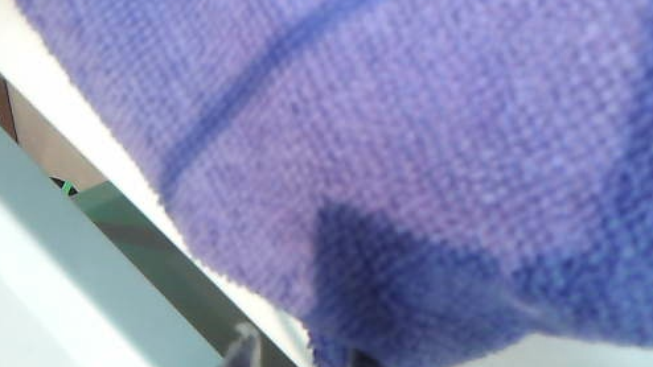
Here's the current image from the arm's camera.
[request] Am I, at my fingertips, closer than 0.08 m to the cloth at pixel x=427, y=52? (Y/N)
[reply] Y
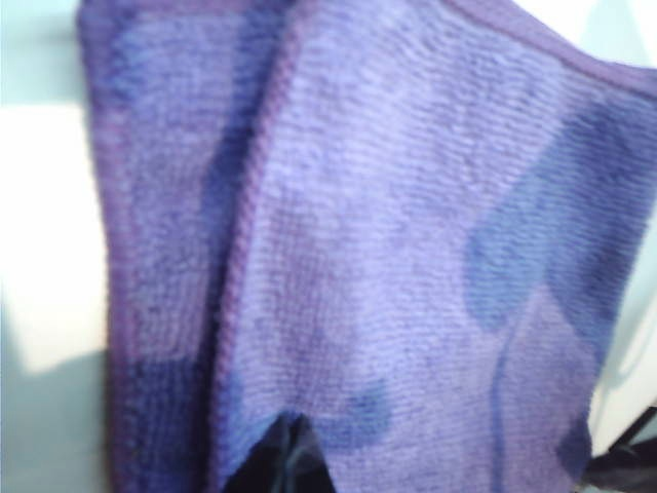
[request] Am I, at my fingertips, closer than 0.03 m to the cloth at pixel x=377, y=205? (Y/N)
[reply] N
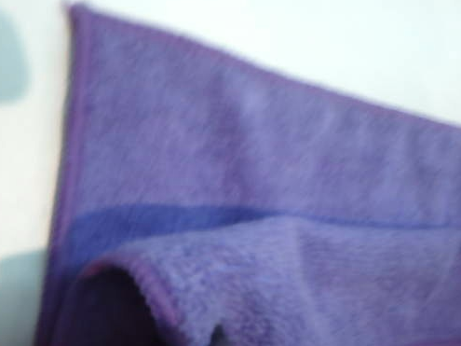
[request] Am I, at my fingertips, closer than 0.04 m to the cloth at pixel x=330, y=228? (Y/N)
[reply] N
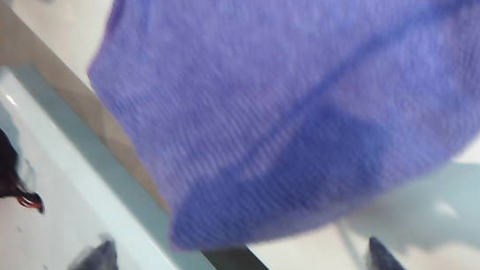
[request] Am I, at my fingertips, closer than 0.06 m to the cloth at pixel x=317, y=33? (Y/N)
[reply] N
